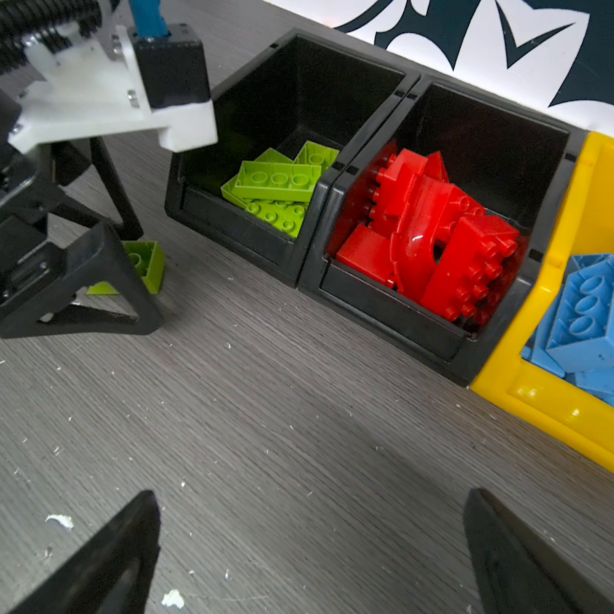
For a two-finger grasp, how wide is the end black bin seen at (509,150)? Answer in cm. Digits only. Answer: 11.7
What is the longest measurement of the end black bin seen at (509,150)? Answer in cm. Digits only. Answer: 18.4
